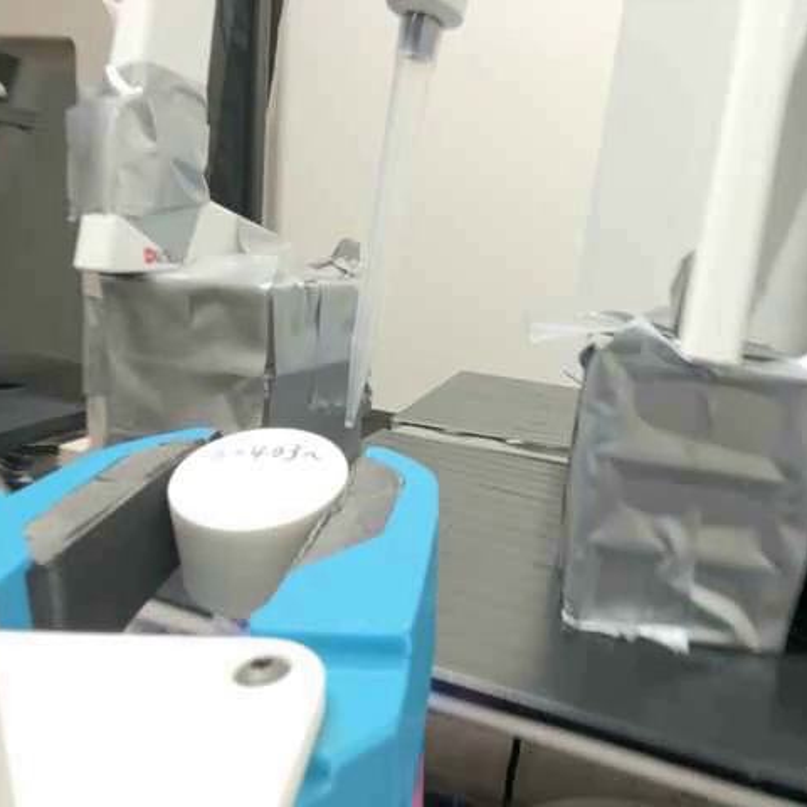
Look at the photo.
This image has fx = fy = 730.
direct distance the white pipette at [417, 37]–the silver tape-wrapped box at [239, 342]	0.147 m
